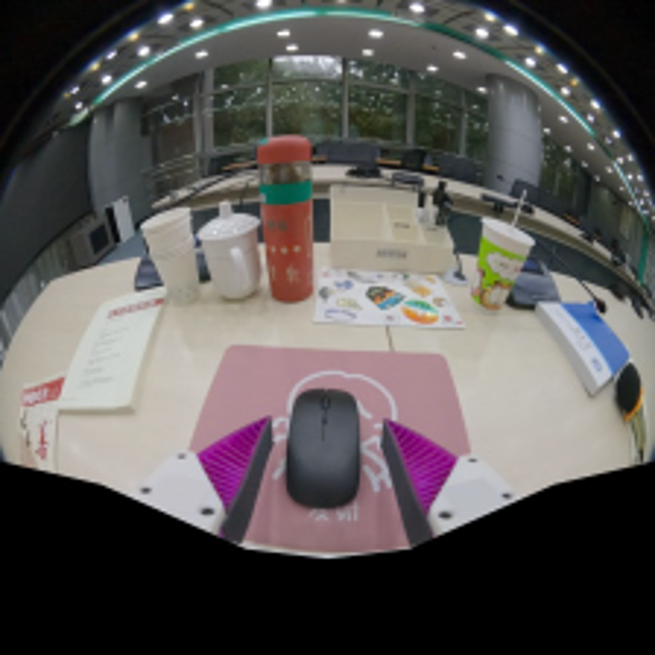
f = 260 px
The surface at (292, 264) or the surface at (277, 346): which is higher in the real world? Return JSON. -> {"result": "surface at (292, 264)"}
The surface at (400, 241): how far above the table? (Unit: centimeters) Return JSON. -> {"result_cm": 5.6}
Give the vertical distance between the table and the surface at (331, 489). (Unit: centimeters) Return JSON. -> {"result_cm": 2.5}
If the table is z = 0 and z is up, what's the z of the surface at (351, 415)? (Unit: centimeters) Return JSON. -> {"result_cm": 2.7}
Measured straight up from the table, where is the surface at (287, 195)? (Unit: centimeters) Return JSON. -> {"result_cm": 15.2}
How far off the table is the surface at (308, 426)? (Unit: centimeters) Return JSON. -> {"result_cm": 2.8}
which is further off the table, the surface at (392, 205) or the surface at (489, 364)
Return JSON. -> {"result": "surface at (392, 205)"}
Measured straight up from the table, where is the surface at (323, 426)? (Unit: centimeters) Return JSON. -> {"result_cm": 2.8}
